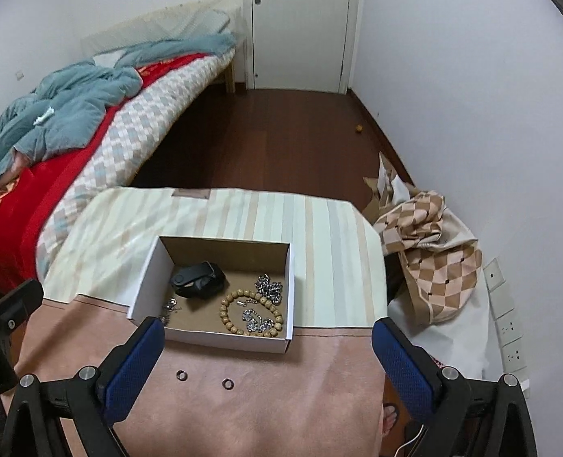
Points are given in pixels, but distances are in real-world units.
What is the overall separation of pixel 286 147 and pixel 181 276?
1233 millimetres

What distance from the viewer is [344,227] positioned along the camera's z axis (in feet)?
1.314

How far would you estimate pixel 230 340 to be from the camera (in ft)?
0.783

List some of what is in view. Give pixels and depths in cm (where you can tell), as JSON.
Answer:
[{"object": "silver chain", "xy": [268, 287]}, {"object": "wooden bead bracelet", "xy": [251, 312]}, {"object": "cardboard box", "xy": [148, 274], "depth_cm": 26.7}, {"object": "striped cloth", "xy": [331, 232], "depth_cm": 39.7}, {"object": "pink mat", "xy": [270, 410], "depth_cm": 23.0}, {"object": "black clip-like case", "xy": [197, 280], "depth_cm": 30.1}]

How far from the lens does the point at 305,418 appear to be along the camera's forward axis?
225mm

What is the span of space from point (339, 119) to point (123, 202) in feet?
5.360

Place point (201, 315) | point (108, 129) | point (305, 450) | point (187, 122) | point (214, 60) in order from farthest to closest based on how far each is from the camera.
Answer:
point (187, 122) > point (214, 60) > point (108, 129) > point (201, 315) > point (305, 450)

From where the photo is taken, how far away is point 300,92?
6.612ft

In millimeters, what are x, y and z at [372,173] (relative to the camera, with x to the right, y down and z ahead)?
(492, -304, 1279)

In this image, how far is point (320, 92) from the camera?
2062 mm

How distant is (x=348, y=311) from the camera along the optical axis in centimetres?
31.6

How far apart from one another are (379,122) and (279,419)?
67.81 inches

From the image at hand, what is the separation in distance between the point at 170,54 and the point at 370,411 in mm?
1950

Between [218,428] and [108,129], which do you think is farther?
[108,129]

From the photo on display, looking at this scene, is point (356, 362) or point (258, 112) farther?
point (258, 112)

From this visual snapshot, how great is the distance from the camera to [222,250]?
31.2 centimetres

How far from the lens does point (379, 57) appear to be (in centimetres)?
131.5

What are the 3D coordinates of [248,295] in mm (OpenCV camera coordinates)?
(-43, 88, 321)
